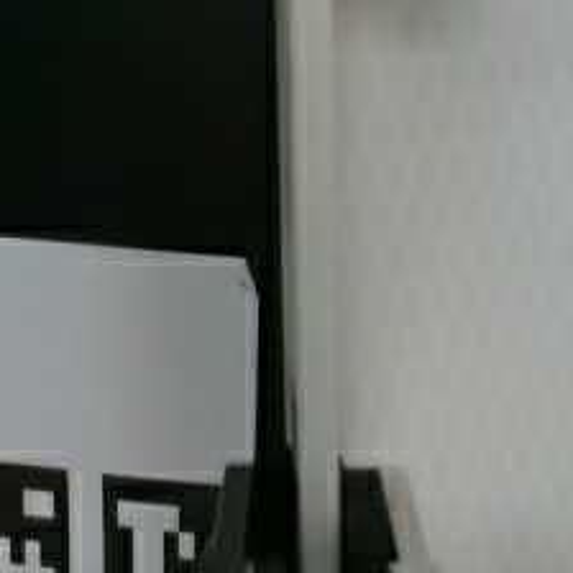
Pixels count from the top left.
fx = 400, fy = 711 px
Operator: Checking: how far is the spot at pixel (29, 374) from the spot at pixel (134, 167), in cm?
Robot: 6.2 cm.
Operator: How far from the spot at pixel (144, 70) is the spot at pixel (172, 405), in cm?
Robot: 7.2 cm.
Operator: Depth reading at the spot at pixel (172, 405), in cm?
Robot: 15.7 cm.
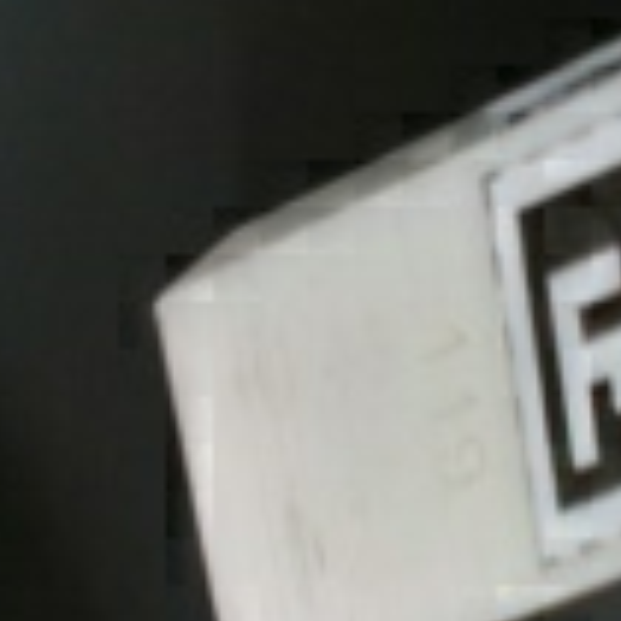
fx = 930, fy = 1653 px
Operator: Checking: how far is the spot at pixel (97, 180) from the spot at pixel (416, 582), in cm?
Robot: 6.3 cm.
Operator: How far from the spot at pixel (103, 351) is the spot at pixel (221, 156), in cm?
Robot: 2.5 cm.
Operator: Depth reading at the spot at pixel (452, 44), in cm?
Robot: 12.9 cm.
